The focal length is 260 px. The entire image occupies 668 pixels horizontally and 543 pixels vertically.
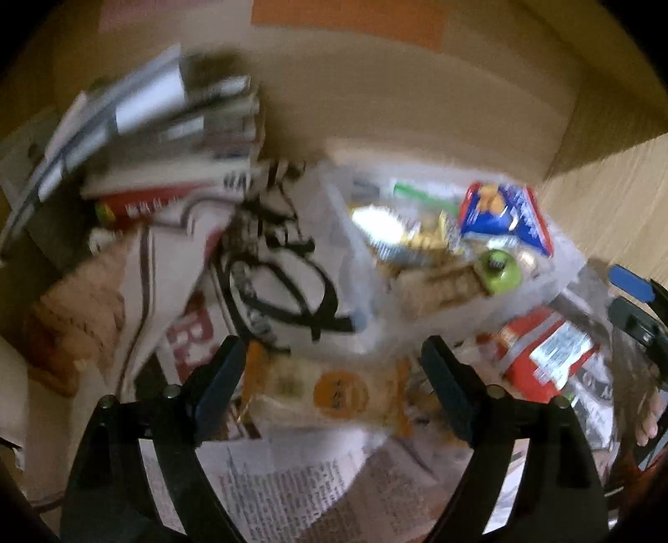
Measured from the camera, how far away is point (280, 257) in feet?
0.718

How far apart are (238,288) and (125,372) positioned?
11.4cm

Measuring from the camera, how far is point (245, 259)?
0.207m

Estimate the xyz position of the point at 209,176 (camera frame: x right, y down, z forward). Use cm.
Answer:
(-9.1, -6.8, 16.3)

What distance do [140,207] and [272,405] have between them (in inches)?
7.23

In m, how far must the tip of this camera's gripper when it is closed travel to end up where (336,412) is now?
0.043

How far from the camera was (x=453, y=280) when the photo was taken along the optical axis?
0.500 feet

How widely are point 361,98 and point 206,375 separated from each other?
287 millimetres

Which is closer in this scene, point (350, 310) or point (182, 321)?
point (182, 321)

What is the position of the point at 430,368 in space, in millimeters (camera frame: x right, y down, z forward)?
(41, 42, 97)

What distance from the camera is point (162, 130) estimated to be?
0.123 meters

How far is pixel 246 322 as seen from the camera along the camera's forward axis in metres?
0.175

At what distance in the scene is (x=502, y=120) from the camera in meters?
0.267

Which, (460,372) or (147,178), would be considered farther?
(147,178)

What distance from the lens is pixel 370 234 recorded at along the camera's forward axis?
0.536ft

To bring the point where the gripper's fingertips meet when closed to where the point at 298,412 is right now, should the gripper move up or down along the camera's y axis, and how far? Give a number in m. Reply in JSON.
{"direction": "down", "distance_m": 0.042}

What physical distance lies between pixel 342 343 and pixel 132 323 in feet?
0.543

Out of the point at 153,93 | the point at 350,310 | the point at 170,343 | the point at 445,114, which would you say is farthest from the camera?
the point at 445,114

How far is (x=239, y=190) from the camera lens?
162 mm

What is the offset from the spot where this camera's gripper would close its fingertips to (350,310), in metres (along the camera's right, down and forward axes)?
(0.013, -0.003, 0.066)

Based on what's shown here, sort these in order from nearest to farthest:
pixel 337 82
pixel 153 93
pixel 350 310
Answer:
1. pixel 153 93
2. pixel 350 310
3. pixel 337 82

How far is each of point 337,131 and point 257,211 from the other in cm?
14.0

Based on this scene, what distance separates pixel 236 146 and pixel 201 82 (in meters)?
0.094

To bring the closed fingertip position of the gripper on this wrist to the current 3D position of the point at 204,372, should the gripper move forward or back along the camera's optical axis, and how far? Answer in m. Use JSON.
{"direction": "back", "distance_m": 0.052}

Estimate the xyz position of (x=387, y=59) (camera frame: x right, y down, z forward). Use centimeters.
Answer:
(5.8, -22.5, 20.1)

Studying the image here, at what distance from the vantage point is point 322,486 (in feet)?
0.351
